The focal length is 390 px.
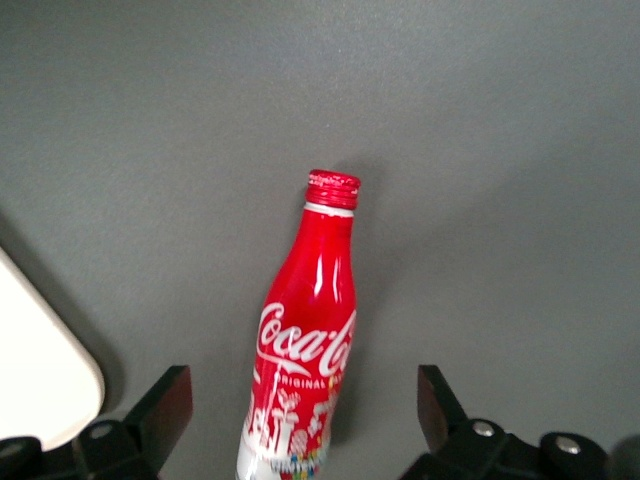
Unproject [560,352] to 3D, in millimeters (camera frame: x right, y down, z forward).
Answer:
(156, 74, 253)

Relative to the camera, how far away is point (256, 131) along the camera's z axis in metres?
0.220

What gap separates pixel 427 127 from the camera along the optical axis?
226 mm

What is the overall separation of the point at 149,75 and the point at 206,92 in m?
0.032

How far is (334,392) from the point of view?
0.653 feet

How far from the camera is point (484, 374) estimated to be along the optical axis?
9.90 inches

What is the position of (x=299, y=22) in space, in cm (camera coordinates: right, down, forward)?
(-1.4, -12.1, 21.2)

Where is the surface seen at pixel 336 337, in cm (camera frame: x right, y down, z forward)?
(0.6, 4.7, 18.6)

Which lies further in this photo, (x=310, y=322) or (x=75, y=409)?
(x=75, y=409)

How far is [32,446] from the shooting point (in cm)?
9.3

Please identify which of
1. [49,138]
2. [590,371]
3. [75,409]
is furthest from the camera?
[590,371]

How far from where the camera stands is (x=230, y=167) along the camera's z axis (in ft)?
0.727

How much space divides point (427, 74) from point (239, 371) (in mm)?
211

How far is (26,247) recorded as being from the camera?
0.221 metres

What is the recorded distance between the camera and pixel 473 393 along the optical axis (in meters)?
0.253

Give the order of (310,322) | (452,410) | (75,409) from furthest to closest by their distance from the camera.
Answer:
(75,409)
(310,322)
(452,410)

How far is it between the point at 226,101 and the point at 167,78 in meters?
0.034

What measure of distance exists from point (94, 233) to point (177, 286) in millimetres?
56

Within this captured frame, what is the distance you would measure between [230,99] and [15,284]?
164mm

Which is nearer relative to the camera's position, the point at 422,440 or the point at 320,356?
the point at 320,356

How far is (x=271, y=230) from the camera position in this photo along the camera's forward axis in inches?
9.00

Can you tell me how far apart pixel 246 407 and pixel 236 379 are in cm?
2.0

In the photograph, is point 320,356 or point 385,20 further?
point 385,20
